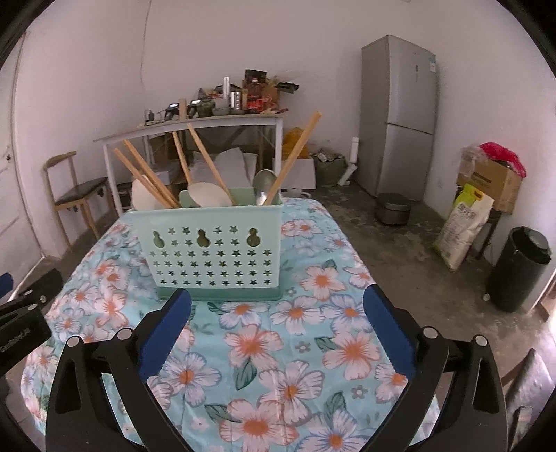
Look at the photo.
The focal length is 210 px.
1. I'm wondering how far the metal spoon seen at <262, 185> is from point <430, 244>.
About 1.554 meters apart.
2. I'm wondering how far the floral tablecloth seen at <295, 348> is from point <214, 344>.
About 0.097 meters apart.
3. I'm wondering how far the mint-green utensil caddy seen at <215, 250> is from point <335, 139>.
About 2.311 meters apart.
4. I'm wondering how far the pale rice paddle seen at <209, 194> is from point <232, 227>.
About 0.047 meters apart.
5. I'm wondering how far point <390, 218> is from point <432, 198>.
About 0.893 meters apart.
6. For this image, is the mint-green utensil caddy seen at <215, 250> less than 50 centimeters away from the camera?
Yep.
